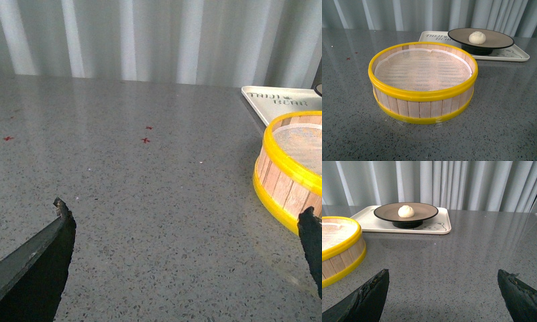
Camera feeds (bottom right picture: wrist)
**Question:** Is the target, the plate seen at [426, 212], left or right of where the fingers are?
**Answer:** left

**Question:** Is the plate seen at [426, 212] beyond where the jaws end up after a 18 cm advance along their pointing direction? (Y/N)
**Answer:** Y.

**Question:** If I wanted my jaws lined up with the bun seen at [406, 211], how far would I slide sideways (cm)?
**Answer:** left: 9.0

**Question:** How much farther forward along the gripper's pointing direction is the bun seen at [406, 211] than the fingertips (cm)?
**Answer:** 38.2

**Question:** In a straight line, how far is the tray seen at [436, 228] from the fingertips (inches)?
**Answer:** 14.7

